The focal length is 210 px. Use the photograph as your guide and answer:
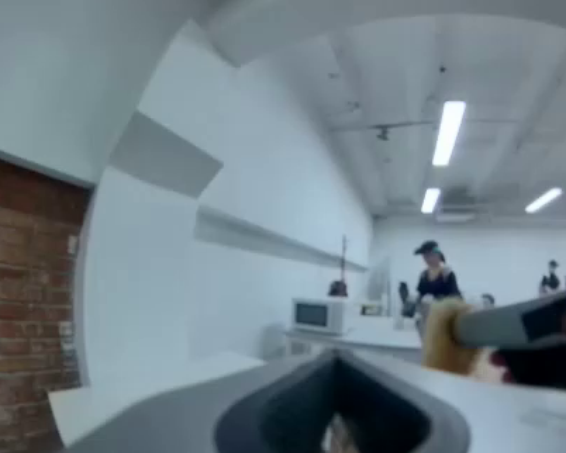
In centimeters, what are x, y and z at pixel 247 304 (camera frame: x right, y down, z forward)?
(-26.4, 54.0, 144.4)

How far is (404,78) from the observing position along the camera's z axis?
1.88m

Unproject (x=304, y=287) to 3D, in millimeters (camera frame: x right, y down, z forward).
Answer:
(222, 660, 2213)

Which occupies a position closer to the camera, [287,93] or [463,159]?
[287,93]

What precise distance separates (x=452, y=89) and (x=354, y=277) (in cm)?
345.5

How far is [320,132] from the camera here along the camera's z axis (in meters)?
2.39

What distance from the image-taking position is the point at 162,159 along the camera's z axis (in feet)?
2.47

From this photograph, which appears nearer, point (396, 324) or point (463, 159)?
point (396, 324)

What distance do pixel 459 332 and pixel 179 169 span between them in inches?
36.90

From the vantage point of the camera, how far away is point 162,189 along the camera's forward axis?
32.46 inches

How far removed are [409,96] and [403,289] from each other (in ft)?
12.30

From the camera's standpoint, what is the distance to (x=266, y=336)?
1588 mm

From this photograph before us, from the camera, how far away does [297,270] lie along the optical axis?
2107mm

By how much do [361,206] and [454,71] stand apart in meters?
2.94

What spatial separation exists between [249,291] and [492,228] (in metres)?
6.10

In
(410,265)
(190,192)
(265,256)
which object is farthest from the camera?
(410,265)

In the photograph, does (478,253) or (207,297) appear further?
(478,253)

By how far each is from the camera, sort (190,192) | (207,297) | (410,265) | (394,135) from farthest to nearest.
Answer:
(410,265) → (394,135) → (207,297) → (190,192)

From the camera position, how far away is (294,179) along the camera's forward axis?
1.84m

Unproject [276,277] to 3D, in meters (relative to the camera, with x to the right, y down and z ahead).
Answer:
(-0.061, 0.434, 1.780)

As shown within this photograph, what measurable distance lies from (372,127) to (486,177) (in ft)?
10.31

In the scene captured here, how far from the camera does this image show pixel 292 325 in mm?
1520

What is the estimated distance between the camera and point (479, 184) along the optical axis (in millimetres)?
3395
